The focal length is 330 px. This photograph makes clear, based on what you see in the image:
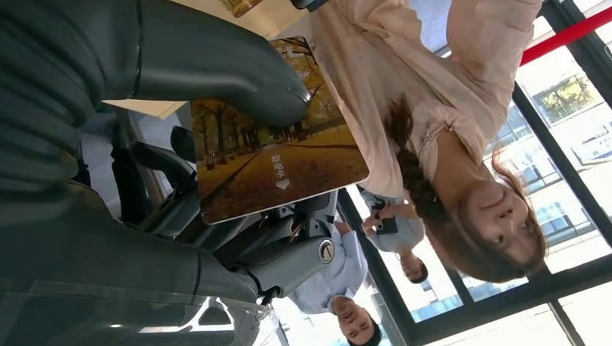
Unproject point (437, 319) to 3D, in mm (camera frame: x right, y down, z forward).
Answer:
(1236, 1387, 3055)

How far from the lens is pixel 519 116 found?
307.5cm

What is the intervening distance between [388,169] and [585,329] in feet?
9.866

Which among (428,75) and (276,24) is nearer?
(276,24)

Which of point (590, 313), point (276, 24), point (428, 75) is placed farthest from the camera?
point (590, 313)

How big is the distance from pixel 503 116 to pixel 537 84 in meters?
2.918

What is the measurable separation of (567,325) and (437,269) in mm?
1042

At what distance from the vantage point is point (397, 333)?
3.100 metres

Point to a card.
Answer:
(274, 164)

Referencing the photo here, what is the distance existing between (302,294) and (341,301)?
0.210 m

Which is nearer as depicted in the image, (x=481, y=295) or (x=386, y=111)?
(x=386, y=111)

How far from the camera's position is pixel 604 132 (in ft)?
9.108

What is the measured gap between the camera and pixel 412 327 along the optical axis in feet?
10.229

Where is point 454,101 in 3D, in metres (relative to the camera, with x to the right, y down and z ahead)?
(0.330, -0.158, 0.732)

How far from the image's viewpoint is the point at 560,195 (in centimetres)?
284.8

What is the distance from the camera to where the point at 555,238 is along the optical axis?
2.800m

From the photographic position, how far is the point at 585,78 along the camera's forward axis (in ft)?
9.464

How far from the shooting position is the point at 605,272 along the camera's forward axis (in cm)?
256.3
